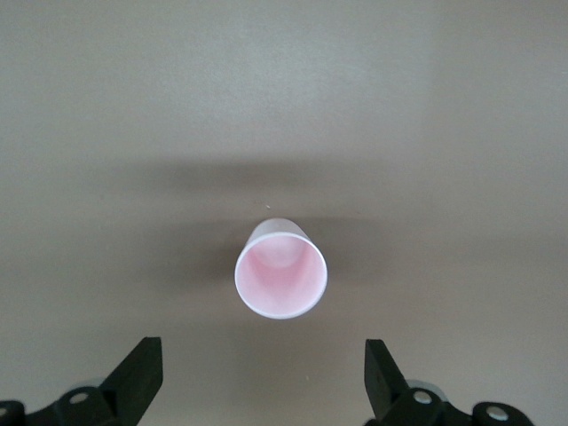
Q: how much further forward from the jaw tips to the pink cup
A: Around 7.9 inches.
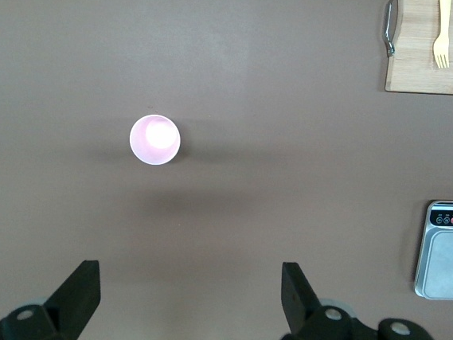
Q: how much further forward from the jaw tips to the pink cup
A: Around 15.1 inches.
